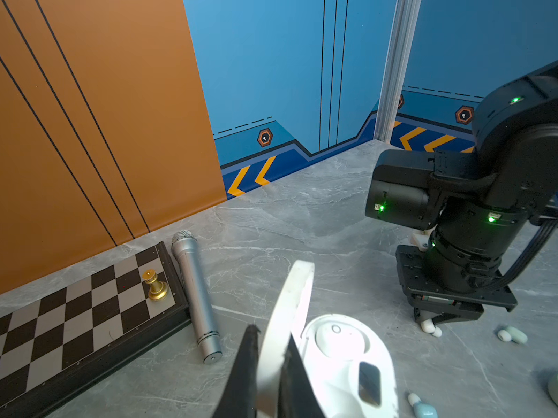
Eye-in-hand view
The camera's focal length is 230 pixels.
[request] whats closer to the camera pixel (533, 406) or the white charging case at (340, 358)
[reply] The white charging case at (340, 358).
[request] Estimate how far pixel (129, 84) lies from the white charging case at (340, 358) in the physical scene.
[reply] About 19.6 in.
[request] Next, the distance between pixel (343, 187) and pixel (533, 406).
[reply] About 17.1 in.
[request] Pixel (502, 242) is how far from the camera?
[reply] About 8.4 in.
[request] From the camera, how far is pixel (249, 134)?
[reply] About 22.9 in.
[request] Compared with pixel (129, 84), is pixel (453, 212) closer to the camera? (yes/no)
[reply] Yes.
